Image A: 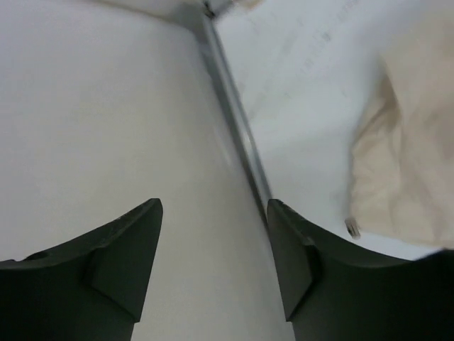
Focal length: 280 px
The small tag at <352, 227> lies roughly 21.2 centimetres from the fingertips.
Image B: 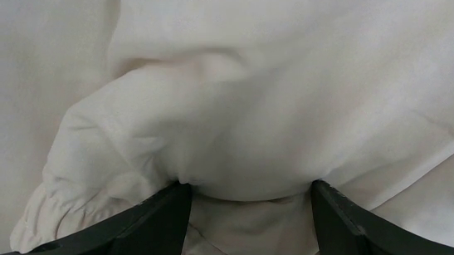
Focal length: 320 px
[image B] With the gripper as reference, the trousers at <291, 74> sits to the right.
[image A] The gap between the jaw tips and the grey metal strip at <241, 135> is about 23.1 centimetres.
